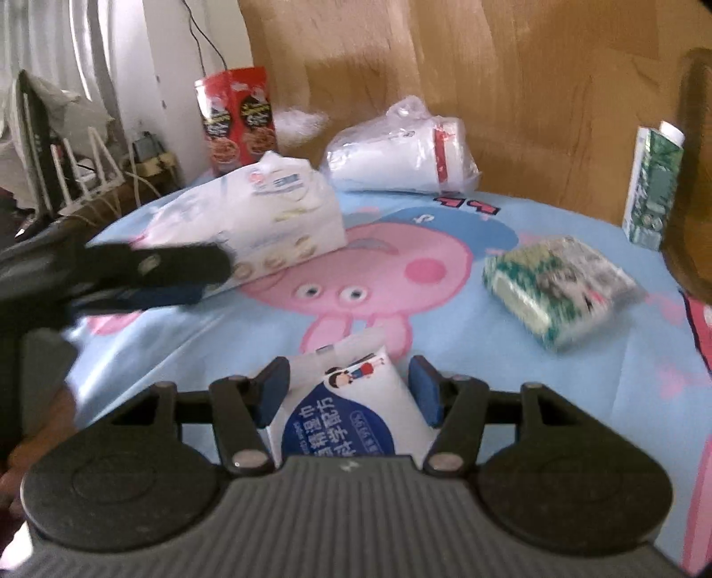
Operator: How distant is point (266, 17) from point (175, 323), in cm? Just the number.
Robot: 55.3
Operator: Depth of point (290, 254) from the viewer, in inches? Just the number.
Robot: 9.9
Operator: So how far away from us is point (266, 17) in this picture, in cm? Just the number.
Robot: 43.7
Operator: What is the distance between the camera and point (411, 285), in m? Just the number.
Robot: 0.219
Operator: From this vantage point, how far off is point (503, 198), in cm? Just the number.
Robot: 32.5
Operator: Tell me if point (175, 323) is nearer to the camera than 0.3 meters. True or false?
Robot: true
